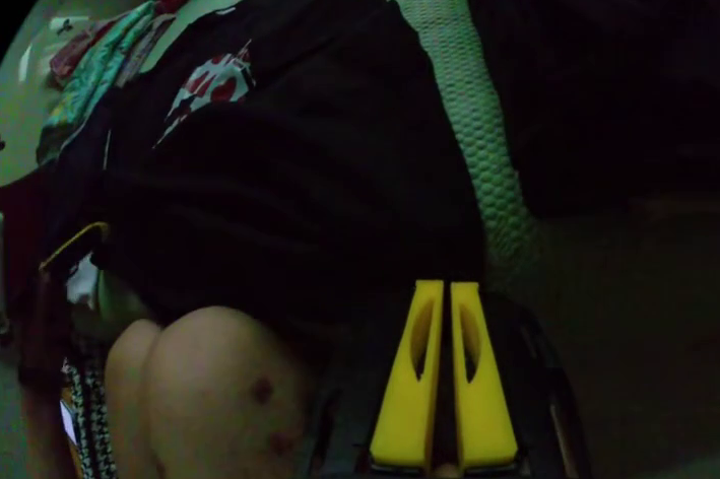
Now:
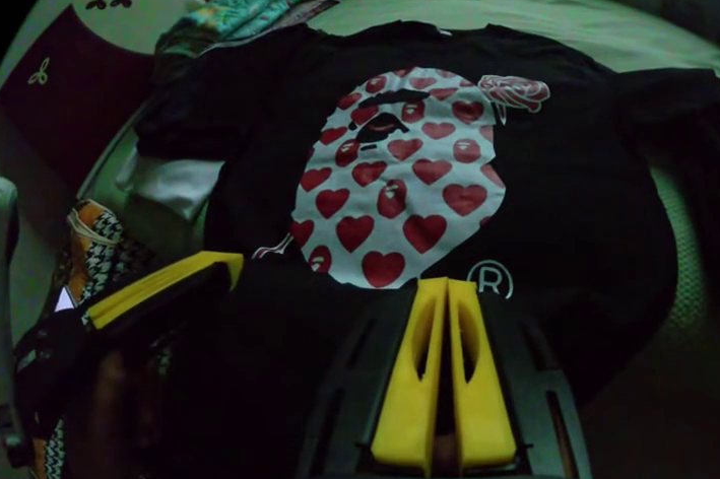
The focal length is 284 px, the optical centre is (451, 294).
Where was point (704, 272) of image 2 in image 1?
[494, 69]
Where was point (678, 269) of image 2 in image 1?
[443, 80]
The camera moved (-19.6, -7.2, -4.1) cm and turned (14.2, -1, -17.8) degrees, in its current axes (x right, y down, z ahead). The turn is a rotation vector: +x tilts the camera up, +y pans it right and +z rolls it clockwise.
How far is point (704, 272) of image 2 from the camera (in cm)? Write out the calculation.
Same point in image 1: (494, 69)
Lens distortion: too large to triangulate
Estimated depth ≈ 23.1 cm
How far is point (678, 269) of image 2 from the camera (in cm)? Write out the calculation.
Same point in image 1: (443, 80)
Lens distortion: too large to triangulate
Estimated depth ≈ 23.6 cm
